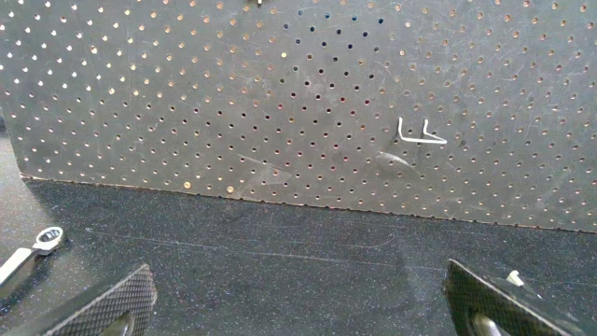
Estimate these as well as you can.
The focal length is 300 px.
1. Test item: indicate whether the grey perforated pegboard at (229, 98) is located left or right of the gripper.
Left.
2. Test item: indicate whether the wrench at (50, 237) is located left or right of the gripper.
Left.
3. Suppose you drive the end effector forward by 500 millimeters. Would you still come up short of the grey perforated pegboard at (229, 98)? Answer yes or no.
no
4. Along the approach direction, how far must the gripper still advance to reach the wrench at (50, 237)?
147 millimeters or so.
